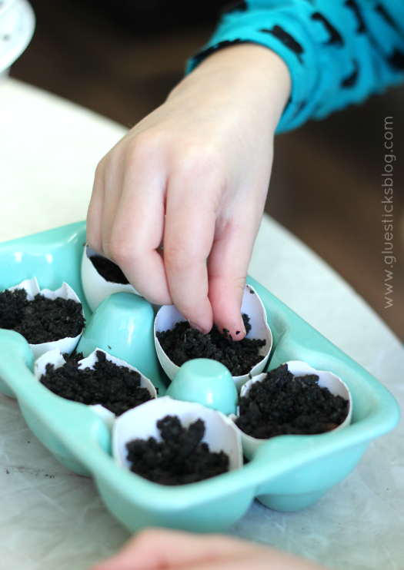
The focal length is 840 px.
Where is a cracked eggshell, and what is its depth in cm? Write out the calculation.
Location: (188, 415)
Endpoints: (114, 423), (238, 432)
Apparent size = √((238 - 114)² + (432 - 423)²) = 124 px
Physical size ≈ 4.2 cm
Depth = focal length × physical size / apparent size = 840 × 4.2 / 124 = 28.5 cm
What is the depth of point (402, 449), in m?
0.33
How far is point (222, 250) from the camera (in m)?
0.33
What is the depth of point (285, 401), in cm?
29.7
